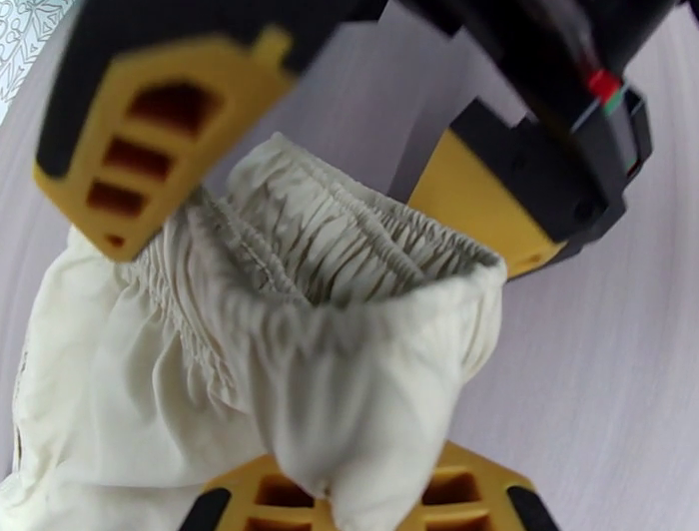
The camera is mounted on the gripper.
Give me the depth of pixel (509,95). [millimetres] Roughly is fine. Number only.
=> 171
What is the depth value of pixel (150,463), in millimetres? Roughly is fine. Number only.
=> 160
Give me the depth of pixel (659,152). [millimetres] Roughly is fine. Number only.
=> 148
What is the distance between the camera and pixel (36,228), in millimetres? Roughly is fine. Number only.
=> 224
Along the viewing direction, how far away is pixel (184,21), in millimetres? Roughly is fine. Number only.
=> 29
